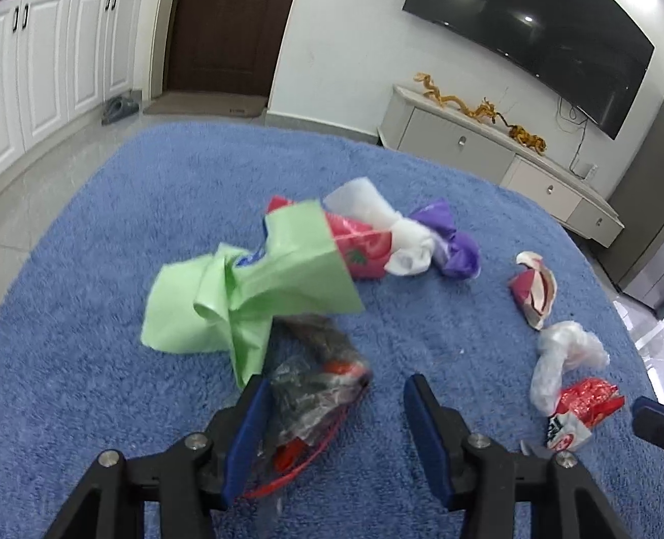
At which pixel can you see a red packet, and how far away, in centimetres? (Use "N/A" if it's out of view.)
column 362, row 251, 17 cm
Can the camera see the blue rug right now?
Yes
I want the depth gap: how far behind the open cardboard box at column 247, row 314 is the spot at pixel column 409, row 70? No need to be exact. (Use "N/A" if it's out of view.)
N/A
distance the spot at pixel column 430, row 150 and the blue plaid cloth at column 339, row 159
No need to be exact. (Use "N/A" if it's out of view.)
N/A
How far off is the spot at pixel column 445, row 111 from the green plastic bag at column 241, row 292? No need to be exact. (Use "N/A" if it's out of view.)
144 cm
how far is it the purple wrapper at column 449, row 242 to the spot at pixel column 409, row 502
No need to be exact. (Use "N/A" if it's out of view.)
16 cm
